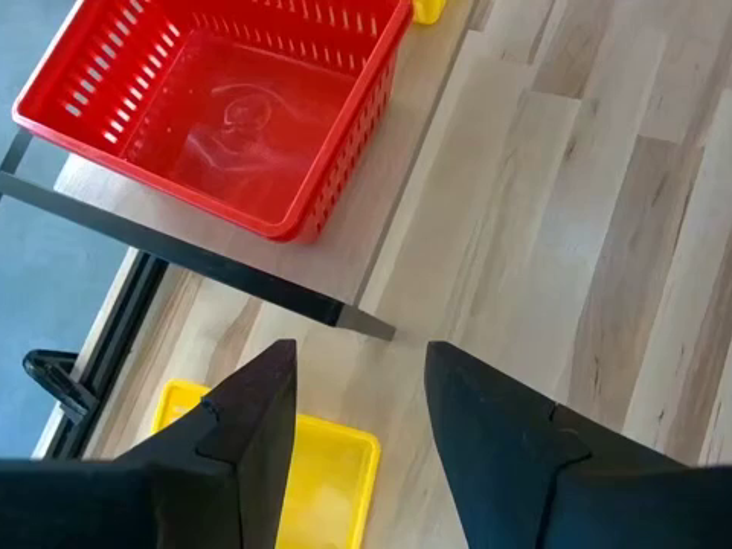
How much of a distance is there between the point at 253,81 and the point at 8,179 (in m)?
0.140

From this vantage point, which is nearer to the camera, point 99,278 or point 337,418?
point 337,418

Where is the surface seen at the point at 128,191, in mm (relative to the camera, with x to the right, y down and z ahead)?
(-130, -46, 260)

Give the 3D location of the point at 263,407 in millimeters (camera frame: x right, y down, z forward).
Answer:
(-15, 20, 71)

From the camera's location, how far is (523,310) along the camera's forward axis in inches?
14.32

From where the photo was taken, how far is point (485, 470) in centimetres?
7.9

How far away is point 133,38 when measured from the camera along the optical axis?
0.823 ft

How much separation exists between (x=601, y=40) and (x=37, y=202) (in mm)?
420

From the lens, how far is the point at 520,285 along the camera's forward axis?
14.51 inches

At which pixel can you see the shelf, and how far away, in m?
(202, 266), 0.214 m

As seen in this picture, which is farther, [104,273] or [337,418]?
[104,273]

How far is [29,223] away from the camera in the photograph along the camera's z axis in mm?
1505

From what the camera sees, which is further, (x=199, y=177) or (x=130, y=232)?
(x=199, y=177)

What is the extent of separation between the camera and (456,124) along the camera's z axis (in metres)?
0.409

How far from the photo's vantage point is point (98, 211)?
23.1cm

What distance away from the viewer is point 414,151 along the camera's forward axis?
9.76 inches

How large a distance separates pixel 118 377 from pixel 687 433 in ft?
1.374

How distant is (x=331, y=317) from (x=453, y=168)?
0.239 meters
